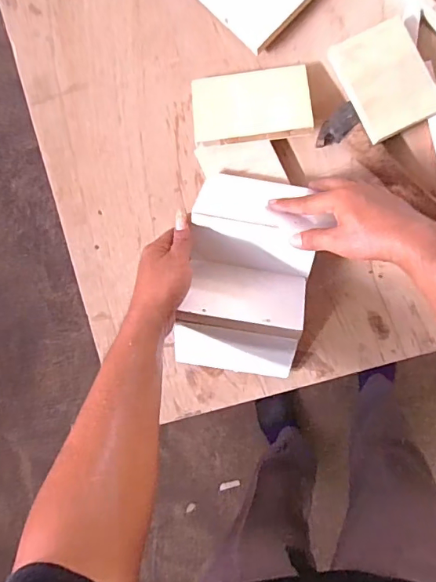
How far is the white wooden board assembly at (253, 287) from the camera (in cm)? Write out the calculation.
Edges: (263, 179), (232, 371)
Actual size: about 23.3 cm
Size in the image = sqrt((263 - 232)^2 + (371 - 179)^2) = 194 px
Focal length: about 460 px
Depth = focal length * actual size / size in the image = 460 * 23.3 / 194 = 55.2 cm
